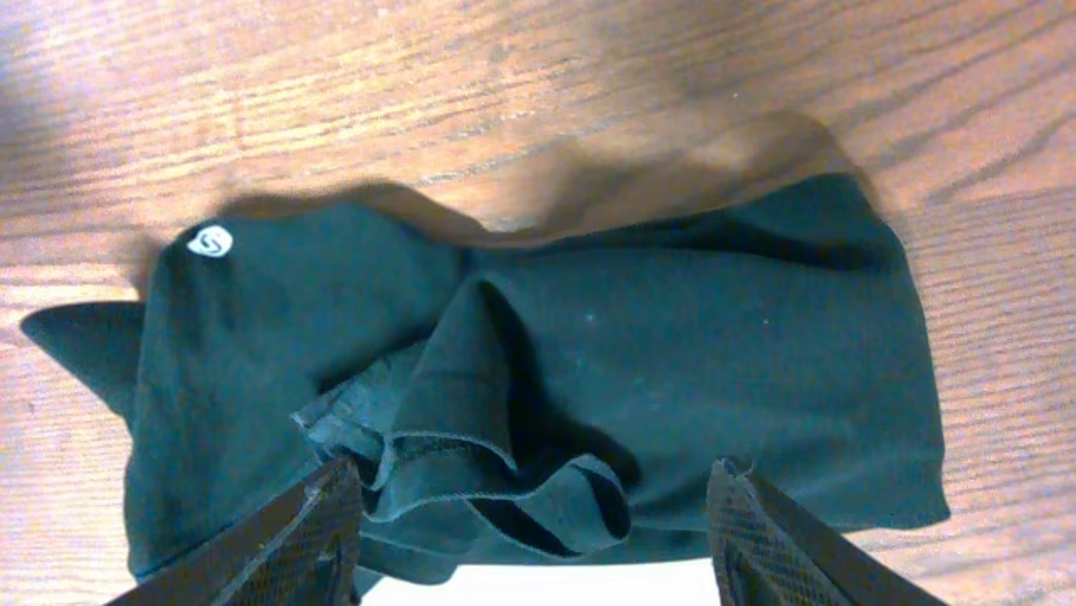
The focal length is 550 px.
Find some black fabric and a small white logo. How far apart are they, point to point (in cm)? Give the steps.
Black fabric: pixel (535, 381), depth: about 21.8 cm
Small white logo: pixel (210, 243), depth: about 25.4 cm
Offset across the image: about 16.3 cm
Depth offset = 25.4 - 21.8 = 3.6 cm
Straight-line distance = sqrt(offset across the image^2 + depth offset^2) = sqrt(16.3^2 + 3.6^2) = 16.7 cm
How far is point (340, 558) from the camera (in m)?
0.086
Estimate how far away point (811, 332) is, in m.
0.205
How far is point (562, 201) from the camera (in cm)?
25.4
